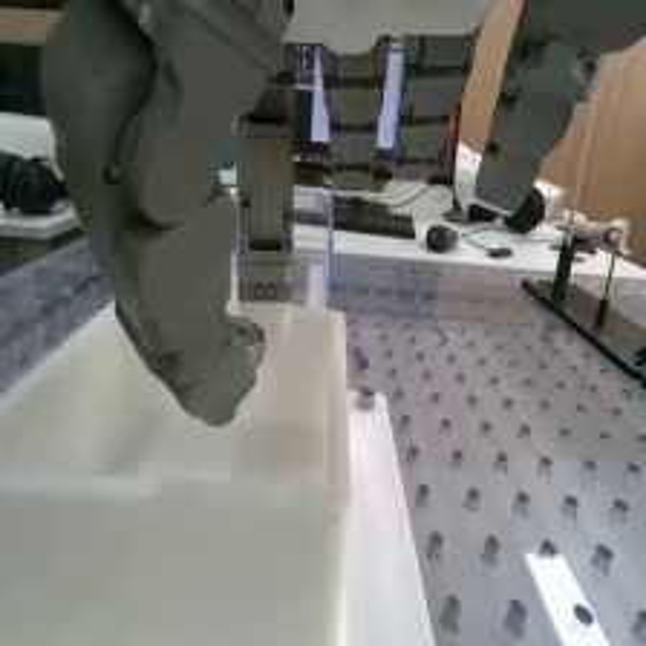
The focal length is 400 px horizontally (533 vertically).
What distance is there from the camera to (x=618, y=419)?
256mm

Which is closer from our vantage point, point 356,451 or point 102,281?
point 356,451

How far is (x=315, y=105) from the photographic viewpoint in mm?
1083

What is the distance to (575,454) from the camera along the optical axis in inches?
8.75

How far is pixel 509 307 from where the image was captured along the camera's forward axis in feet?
1.353

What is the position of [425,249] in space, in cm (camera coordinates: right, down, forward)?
(21.4, -11.8, 86.1)

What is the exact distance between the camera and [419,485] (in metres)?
0.193

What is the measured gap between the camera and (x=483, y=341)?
33.6cm

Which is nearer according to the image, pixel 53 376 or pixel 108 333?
pixel 53 376

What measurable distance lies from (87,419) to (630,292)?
1.888ft

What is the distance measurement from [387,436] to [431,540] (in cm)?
5.5

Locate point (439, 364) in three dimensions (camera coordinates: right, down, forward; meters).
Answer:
(0.085, 0.025, 0.298)

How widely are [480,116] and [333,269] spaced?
2323 millimetres

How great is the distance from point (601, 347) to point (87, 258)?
0.513 meters

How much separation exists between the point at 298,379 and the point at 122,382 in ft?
0.269

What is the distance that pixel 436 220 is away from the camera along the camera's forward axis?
3.697 ft

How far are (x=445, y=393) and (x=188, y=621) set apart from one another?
18.7 centimetres

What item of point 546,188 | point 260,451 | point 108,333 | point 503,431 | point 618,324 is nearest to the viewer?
point 108,333

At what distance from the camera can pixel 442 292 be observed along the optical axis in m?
0.432

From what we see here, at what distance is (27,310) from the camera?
1.035 ft

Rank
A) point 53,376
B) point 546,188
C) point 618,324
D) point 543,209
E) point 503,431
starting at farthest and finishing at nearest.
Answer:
point 546,188, point 543,209, point 618,324, point 503,431, point 53,376

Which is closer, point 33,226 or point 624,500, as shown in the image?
point 624,500

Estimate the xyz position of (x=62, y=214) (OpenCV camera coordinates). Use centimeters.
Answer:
(-56.9, -17.3, 84.1)
